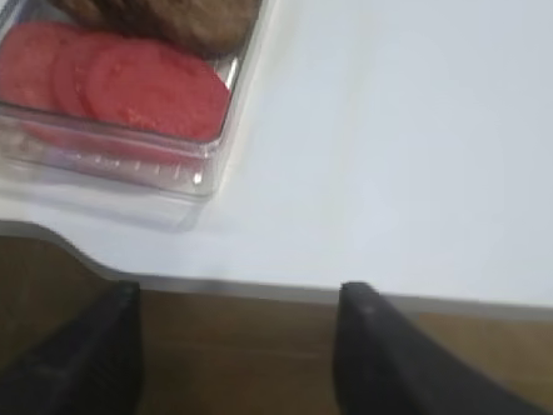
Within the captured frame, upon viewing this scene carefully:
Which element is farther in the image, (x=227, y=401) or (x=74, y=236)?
(x=227, y=401)

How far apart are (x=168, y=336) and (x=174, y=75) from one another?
0.916 meters

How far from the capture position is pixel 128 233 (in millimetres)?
299

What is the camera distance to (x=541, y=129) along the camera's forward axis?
352 millimetres

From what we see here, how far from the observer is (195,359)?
1156 mm

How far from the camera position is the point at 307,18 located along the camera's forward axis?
0.394 meters

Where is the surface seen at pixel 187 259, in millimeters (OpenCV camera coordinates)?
(-43, 25, 294)

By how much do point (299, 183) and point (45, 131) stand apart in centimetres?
13.0

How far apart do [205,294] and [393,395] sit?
0.214m

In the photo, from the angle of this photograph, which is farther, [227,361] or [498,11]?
[227,361]

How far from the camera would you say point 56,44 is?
0.319 meters

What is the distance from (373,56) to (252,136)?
98mm

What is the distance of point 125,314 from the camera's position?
0.103 meters

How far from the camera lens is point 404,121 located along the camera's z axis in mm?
350

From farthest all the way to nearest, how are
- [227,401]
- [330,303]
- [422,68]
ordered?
[227,401] → [422,68] → [330,303]

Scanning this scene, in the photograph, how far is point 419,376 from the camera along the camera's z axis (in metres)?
0.083

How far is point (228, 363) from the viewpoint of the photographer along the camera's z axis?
115.5 cm

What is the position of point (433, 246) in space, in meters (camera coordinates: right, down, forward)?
(0.077, 0.019, 0.306)

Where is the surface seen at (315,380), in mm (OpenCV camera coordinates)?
(73, 323, 1148)

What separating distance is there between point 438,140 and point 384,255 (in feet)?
0.270

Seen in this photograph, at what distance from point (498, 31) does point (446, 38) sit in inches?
1.36

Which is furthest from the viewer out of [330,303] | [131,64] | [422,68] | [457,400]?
[422,68]
